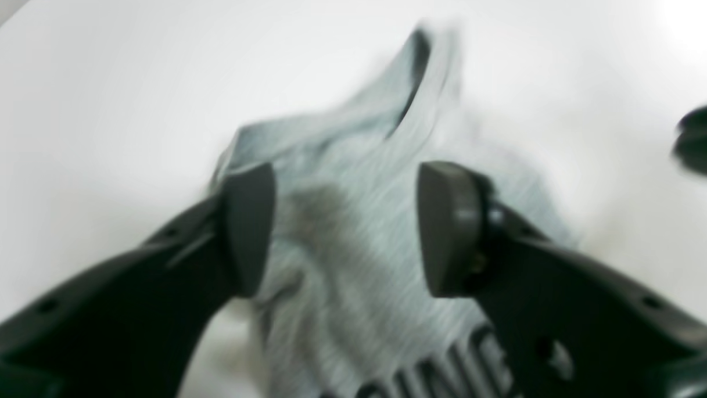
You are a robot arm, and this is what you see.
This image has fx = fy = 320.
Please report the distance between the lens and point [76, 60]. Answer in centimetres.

29.3

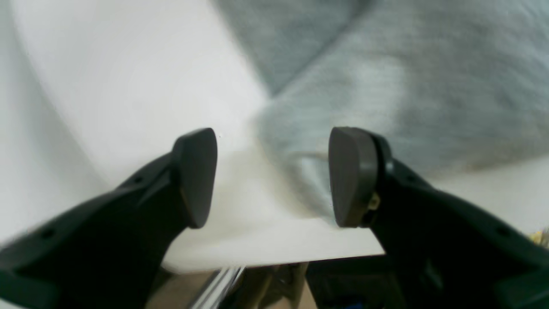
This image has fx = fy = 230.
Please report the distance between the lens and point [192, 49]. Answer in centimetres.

21.3

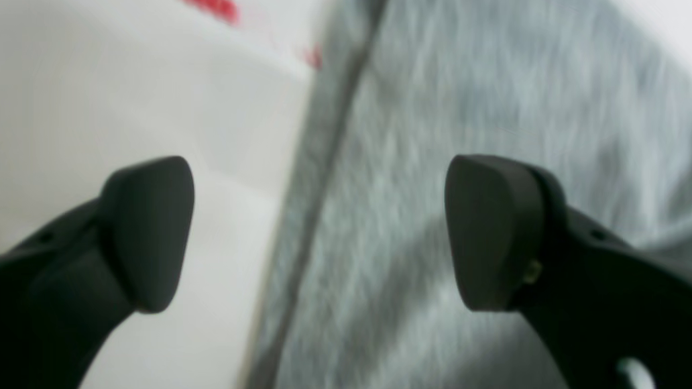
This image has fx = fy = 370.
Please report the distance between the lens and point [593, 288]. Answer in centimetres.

6.6

